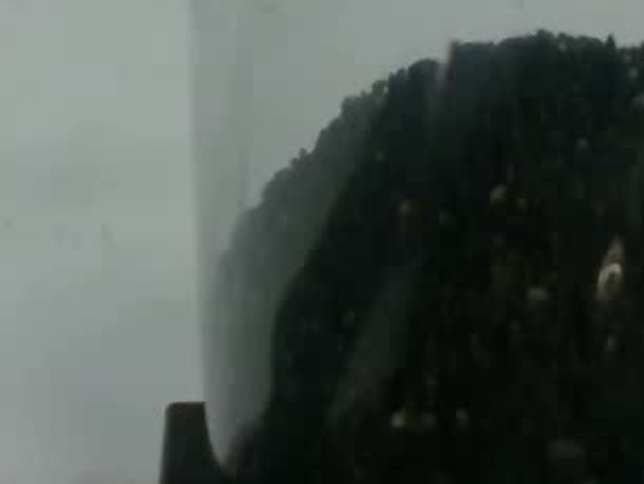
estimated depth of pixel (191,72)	34 centimeters
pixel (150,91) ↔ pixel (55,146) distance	3 centimeters
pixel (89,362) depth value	28 centimeters
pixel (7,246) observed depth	30 centimeters
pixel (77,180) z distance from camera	32 centimeters
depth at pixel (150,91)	34 centimeters
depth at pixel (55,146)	33 centimeters
